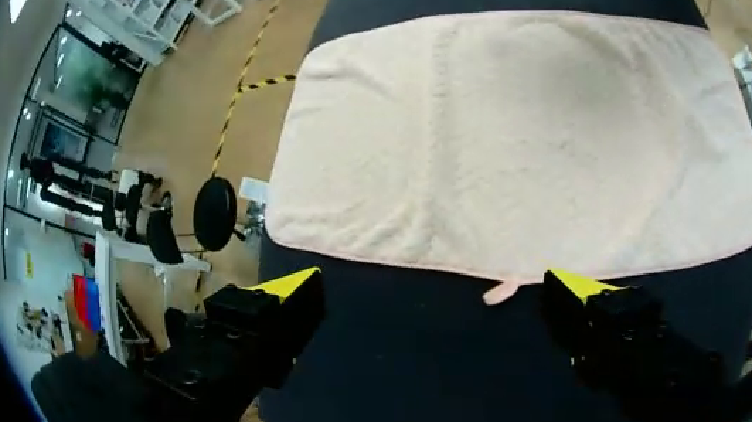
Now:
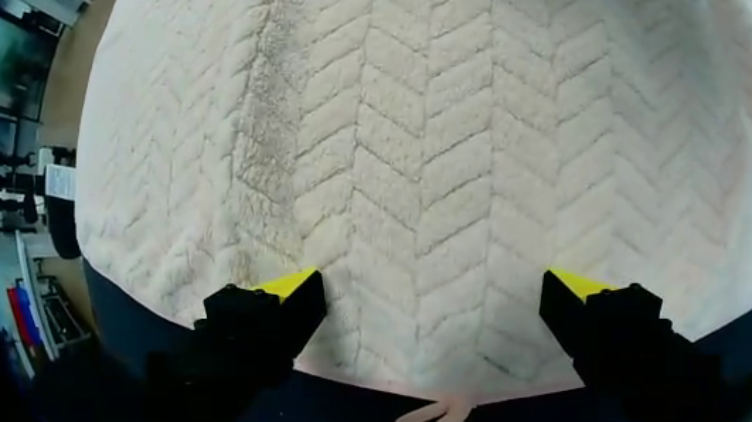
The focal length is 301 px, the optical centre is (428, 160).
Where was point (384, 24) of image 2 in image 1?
[486, 133]
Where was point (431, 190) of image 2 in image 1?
[503, 191]
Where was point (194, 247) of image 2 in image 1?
[400, 218]
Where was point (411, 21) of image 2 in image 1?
[495, 132]
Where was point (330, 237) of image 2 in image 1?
[467, 208]
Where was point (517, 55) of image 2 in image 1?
[533, 144]
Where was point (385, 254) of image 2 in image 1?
[487, 213]
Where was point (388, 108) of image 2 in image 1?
[489, 164]
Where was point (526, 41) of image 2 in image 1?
[537, 138]
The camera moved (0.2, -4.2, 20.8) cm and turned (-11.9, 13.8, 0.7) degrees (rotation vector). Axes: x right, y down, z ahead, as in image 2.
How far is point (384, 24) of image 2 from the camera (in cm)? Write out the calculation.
Match in image 1: (486, 133)
Lens distortion: too large to triangulate
Depth by eye ≈ 11.1 cm
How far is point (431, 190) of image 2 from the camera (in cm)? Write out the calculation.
Match in image 1: (503, 191)
Lens distortion: small
Without the rotation = (503, 191) rotated by (11.9, -13.8, -0.7) degrees = (429, 128)
Parallax in y = 128 − 190 = -62 px
Pixels from centre = 128 − 160 = -32 px
Depth = (focal length × move down − pixels from centre × move ahead) / parallax = (301 × (-4.2) − (-32) × 20.8) / (-62) = (-1264.2 − (-665.6)) / (-62) = -598.6 / (-62) = 9.7 cm
